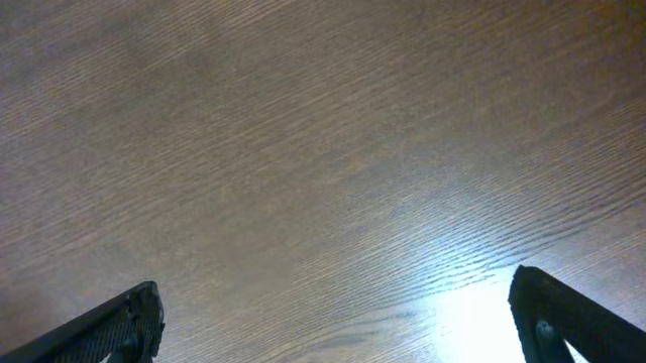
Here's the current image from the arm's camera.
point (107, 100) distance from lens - 252 mm
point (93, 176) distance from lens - 256 mm
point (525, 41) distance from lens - 263 mm
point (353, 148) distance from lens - 264 mm
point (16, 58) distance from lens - 246 mm
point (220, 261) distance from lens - 267 mm
